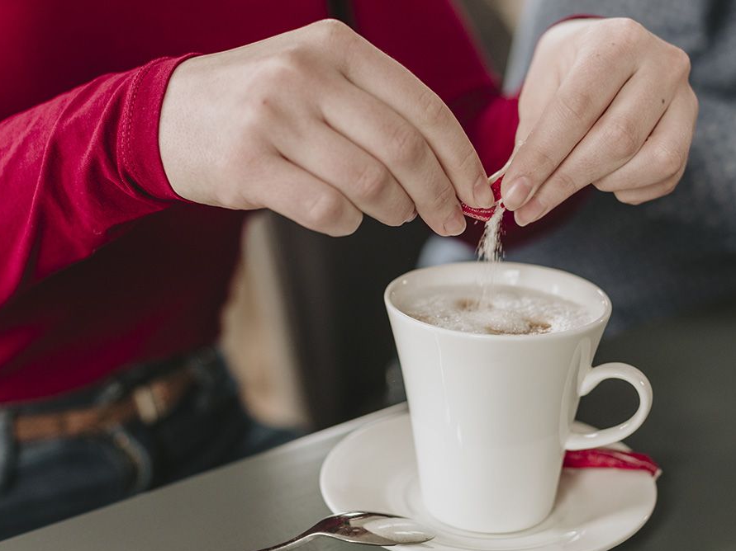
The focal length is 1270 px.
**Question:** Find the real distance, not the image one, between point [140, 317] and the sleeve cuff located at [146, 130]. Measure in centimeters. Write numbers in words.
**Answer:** Twenty-three centimetres.

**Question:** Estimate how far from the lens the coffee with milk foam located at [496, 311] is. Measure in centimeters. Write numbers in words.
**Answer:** Fifty-one centimetres.

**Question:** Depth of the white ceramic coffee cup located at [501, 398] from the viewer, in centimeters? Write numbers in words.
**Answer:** Forty-seven centimetres.

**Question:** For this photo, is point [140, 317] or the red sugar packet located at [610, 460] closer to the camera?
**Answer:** The red sugar packet located at [610, 460].

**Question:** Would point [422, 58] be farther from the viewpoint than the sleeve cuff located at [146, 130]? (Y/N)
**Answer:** Y.

